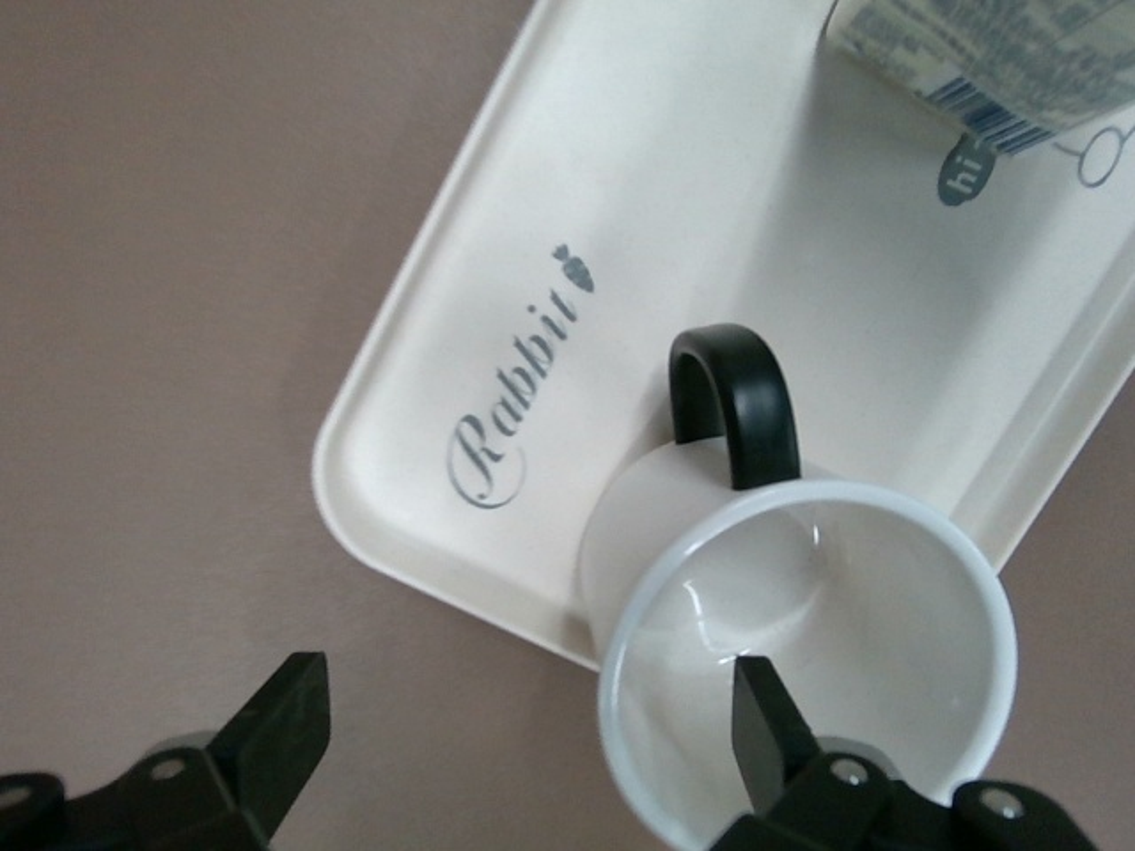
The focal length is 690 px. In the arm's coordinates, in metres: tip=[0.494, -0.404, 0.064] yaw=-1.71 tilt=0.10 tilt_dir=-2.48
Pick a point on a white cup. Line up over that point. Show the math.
White cup: at (807, 665)
Where the gripper would land: (528, 586)
Offset right in the image ≈ 0.093 m
Offset up in the image ≈ -0.027 m
Image right, in the arm's axes = (cos(yaw), sin(yaw)) = (cos(-1.71), sin(-1.71)) = (-0.139, -0.990)
Image up, in the arm's axes = (-sin(yaw), cos(yaw)) = (0.990, -0.139)
Move = offset right × image right + offset up × image up = 0.093 × (-0.139, -0.990) + (-0.027) × (0.990, -0.139) = (-0.040, -0.088) m
Target = tip + move = (0.494, -0.404) + (-0.040, -0.088) = (0.454, -0.492) m
Length of the move = √((-0.040)² + (-0.088)²) = 0.097 m
Lined up already (within 0.02 m)? 0.097 ≥ 0.02, so no
